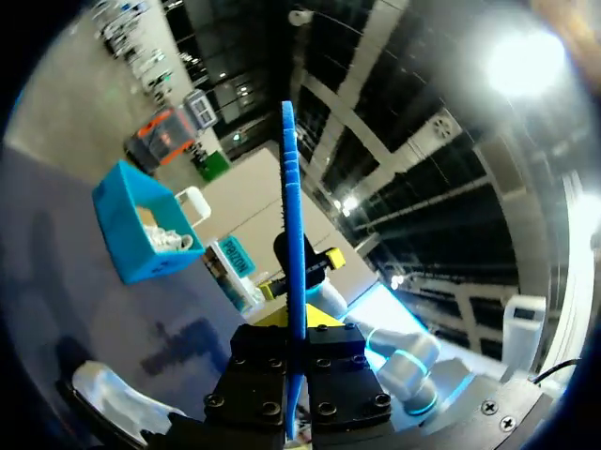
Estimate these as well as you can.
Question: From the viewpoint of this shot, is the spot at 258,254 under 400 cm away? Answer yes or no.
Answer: Yes

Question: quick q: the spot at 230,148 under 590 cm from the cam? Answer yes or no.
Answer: No

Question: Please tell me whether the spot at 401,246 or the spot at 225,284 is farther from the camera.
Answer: spot at 401,246

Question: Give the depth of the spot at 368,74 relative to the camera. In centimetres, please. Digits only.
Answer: 327

